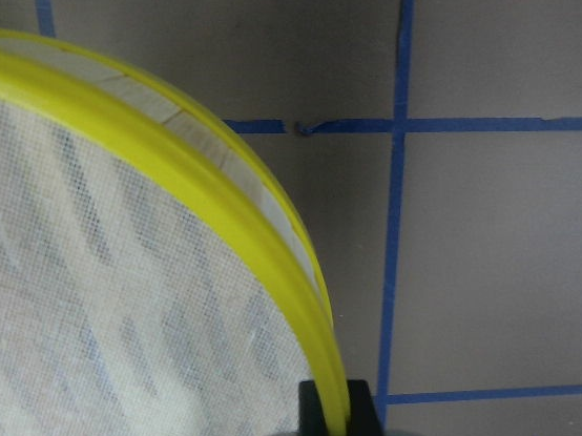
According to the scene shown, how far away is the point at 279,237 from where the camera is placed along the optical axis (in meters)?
0.115

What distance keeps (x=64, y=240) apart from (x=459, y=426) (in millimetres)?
415

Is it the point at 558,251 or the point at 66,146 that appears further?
the point at 558,251

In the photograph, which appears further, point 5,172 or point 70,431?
point 70,431

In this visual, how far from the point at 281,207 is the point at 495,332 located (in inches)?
13.58

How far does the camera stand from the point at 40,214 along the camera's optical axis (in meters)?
0.145

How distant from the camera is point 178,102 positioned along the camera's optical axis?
0.129 metres

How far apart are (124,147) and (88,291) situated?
2.86 inches

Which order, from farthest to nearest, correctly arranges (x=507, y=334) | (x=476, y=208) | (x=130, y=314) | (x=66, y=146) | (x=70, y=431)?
(x=507, y=334), (x=476, y=208), (x=70, y=431), (x=130, y=314), (x=66, y=146)

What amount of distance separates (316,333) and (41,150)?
92mm

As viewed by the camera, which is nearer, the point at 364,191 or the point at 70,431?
the point at 70,431

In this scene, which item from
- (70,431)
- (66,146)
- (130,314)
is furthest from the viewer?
(70,431)

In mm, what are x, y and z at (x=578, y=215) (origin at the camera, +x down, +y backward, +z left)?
(-2, -382, -229)

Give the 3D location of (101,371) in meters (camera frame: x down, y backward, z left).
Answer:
(0.052, -0.166, 0.065)

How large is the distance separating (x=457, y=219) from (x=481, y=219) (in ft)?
0.064

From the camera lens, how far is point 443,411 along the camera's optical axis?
1.431 ft

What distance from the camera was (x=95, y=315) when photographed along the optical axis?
0.517ft

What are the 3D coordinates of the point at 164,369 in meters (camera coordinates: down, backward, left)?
(0.051, -0.164, 0.043)

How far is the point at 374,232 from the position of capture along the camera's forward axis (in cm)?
38.0

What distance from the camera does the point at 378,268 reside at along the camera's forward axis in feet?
1.277

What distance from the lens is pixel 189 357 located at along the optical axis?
16.2 cm

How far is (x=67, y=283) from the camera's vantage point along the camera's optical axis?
0.503 feet

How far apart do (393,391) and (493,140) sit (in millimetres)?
230
